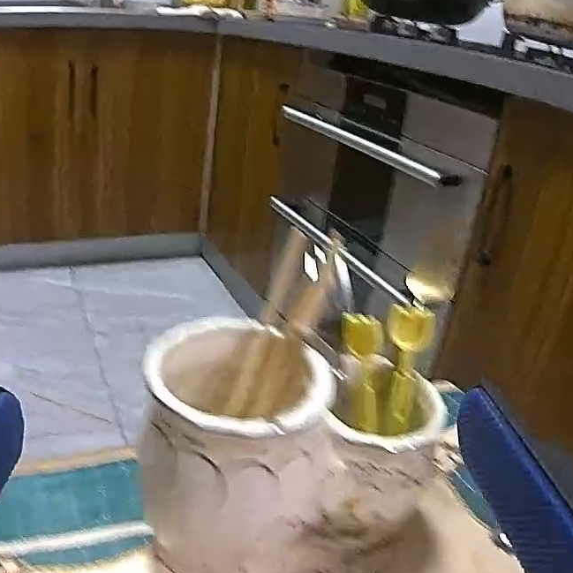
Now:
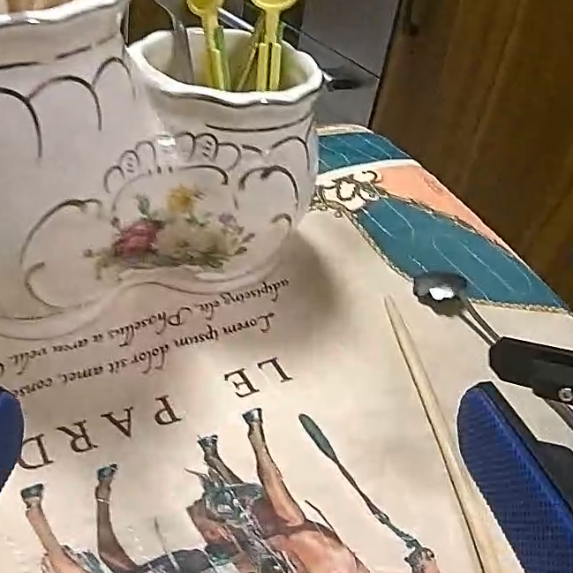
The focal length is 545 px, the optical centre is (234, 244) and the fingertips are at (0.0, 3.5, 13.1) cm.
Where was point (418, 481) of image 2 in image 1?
out of view
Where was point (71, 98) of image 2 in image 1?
[299, 466]
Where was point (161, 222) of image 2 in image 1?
[331, 520]
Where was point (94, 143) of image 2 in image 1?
[306, 486]
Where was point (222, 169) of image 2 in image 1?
[377, 486]
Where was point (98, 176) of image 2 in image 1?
[303, 503]
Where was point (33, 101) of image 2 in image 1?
[279, 472]
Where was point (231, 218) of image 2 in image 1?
[377, 513]
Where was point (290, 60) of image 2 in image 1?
[420, 391]
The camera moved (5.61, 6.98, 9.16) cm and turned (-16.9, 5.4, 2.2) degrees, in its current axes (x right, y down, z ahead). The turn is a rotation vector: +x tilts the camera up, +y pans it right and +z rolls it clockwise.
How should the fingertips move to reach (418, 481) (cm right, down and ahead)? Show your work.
Same point in image 1: out of view, so can't triangulate
Depth by eye ≈ 18.0 cm
Right of the camera ≈ 6.8 cm
Down from the camera ≈ 8.8 cm
Offset = (right, down, depth) − fingertips = (6.8, 8.8, 18.0) − (0.0, 3.5, 13.1) = (6.8, 5.3, 4.9) cm
Would the fingertips close on that exact spot? no
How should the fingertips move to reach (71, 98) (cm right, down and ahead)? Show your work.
Same point in image 1: (299, 466)
Lens distortion: too large to triangulate
Depth by eye ≈ 15.4 cm
Right of the camera ≈ -4.9 cm
Down from the camera ≈ -4.4 cm
Offset = (right, down, depth) − fingertips = (-4.9, -4.4, 15.4) − (0.0, 3.5, 13.1) = (-4.9, -7.9, 2.3) cm
Would the fingertips close on that exact spot? no
